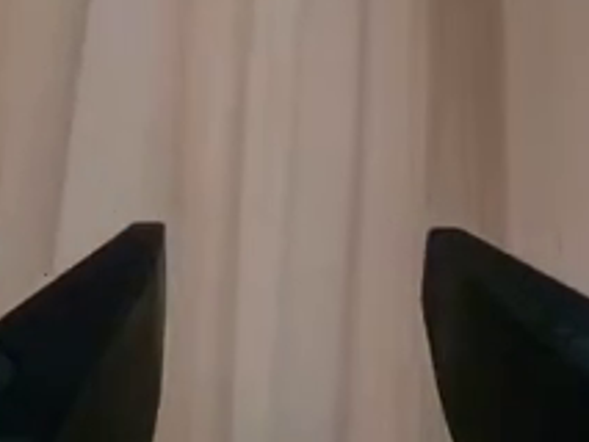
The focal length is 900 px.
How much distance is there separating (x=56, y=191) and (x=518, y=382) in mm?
216

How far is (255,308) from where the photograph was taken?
0.280m

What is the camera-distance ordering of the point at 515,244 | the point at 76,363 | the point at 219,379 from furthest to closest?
the point at 515,244
the point at 219,379
the point at 76,363

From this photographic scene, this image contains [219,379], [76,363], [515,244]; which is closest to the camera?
[76,363]

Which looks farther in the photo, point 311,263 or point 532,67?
point 532,67

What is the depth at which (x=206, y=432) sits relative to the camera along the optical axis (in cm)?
27.0

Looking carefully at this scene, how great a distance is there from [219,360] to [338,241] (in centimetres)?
5.3

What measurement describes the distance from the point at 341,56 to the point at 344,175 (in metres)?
0.042

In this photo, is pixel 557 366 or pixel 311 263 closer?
pixel 557 366

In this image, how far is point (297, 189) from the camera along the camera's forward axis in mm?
290

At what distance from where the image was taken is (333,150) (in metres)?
0.295

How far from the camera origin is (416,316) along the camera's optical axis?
28.8 cm

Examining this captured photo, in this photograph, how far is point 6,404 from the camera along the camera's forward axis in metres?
0.063

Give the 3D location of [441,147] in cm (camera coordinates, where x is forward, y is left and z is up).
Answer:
(30.1, -4.8, 2.5)

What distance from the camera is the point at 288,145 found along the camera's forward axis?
29.3 centimetres

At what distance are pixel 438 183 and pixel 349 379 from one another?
0.070 m

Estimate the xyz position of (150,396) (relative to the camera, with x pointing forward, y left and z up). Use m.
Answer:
(0.094, 0.015, -0.018)

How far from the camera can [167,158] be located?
28.5 cm

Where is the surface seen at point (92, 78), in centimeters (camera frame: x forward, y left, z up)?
(28.7, 6.6, 4.7)

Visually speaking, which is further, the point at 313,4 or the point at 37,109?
the point at 313,4

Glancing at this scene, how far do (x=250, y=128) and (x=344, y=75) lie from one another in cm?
3.8

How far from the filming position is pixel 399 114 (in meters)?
0.301

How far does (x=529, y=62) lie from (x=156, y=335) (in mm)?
246
